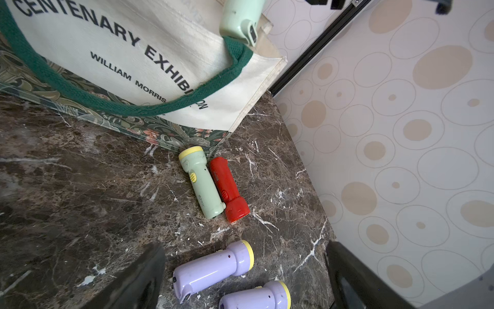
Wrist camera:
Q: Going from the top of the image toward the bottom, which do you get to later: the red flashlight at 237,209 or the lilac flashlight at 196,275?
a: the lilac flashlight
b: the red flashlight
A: a
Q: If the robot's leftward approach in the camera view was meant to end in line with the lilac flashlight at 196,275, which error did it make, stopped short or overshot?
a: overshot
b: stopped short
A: b
